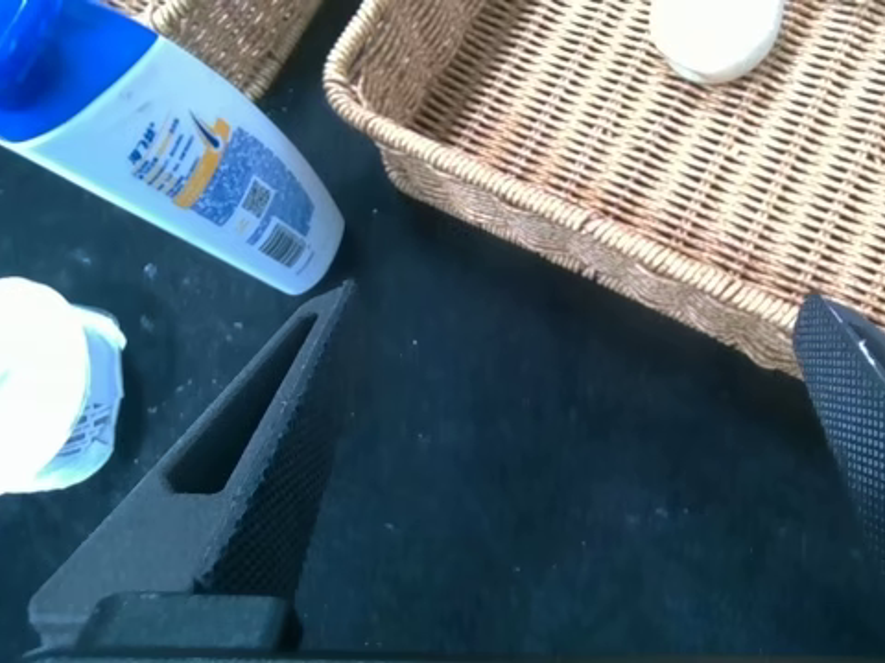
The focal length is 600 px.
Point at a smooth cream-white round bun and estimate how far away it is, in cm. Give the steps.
Position in the image: (716, 35)
Endpoints: (653, 42), (775, 42)
Apparent span = 775 - 653 = 122 px
Real span ≈ 5.3 cm
Distance = focal length * real span / apparent span = 600 * 5.3 / 122 = 26.1 cm
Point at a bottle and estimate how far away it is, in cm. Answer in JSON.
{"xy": [78, 89], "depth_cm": 16.6}
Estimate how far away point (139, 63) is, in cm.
17.8
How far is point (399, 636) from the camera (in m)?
0.26
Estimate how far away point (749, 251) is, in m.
0.27
